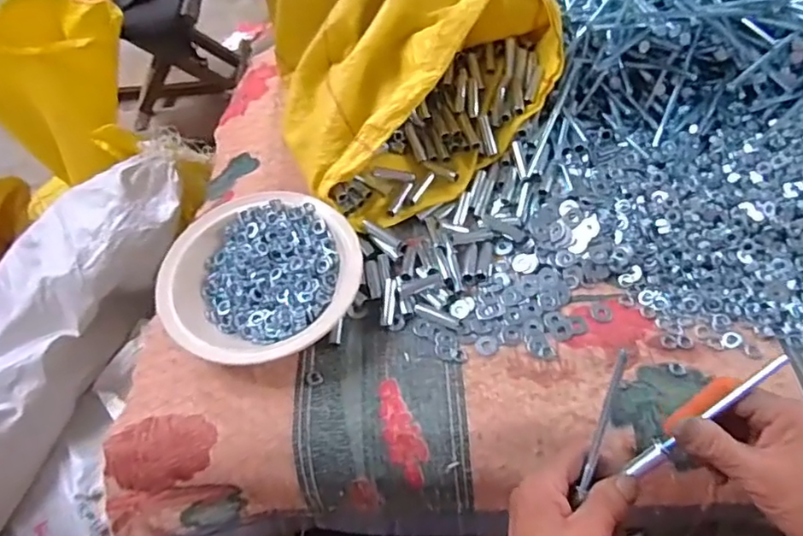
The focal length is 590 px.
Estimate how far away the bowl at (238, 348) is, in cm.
54.0
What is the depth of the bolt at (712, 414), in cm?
36.8
